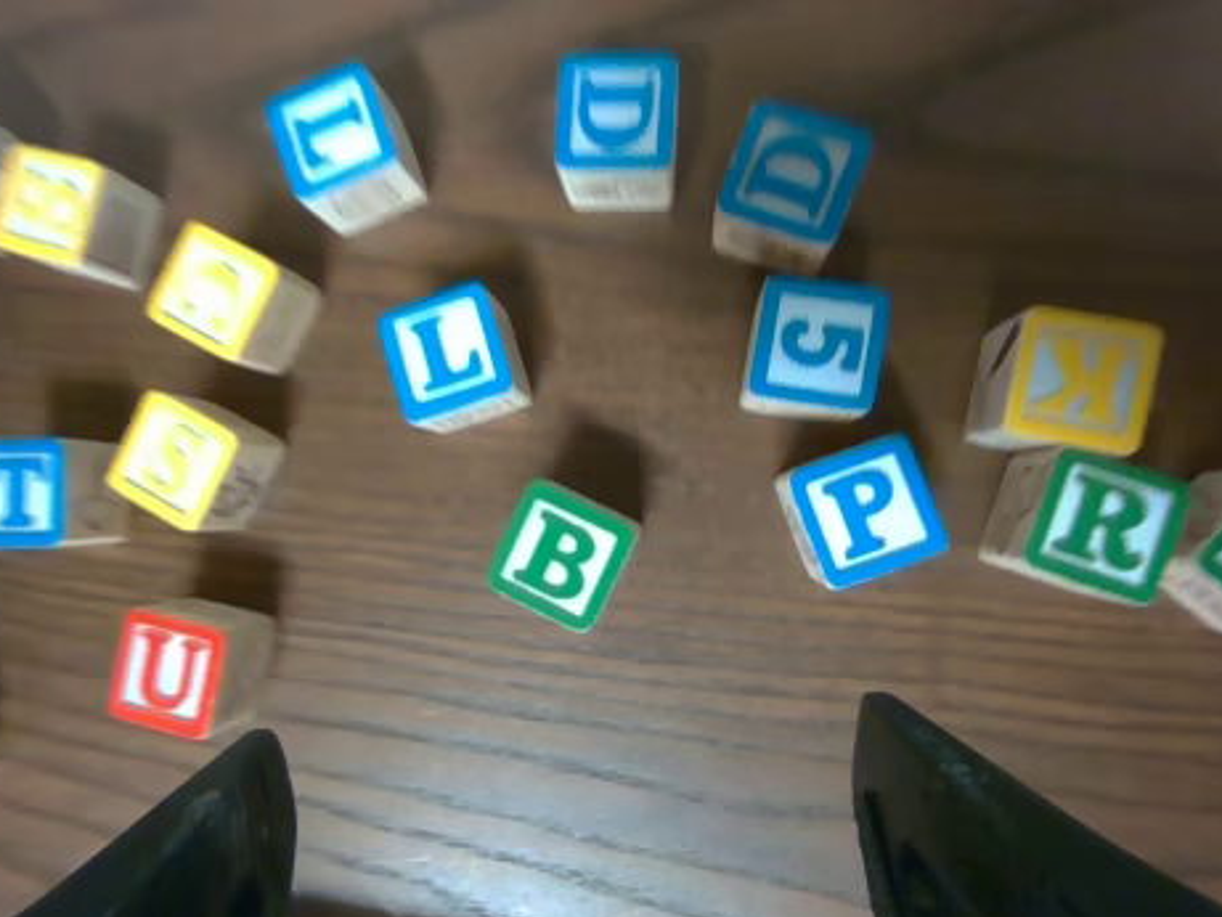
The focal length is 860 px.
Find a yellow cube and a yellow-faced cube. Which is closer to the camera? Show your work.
Yellow cube: pixel (197, 462), depth ≈ 23.4 cm
Yellow-faced cube: pixel (1069, 361), depth ≈ 20.0 cm
Depths: 20.0 < 23.4
Answer: yellow-faced cube
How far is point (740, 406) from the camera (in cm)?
24.1
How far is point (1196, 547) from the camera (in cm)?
19.6
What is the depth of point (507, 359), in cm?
22.1
